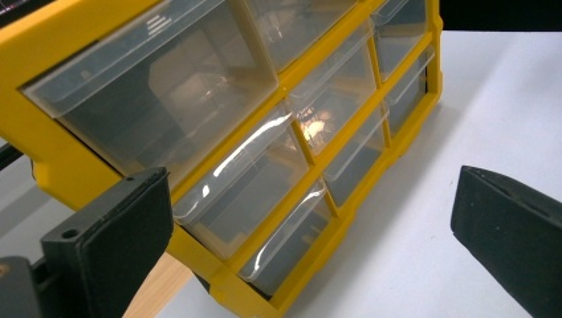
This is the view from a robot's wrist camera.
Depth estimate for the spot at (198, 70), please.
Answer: Roughly 0.165 metres
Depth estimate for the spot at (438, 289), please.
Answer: Roughly 0.273 metres
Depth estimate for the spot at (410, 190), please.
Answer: Roughly 0.354 metres
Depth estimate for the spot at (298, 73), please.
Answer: Roughly 0.220 metres
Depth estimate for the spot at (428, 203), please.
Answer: Roughly 0.333 metres
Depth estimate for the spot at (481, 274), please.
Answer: Roughly 0.268 metres
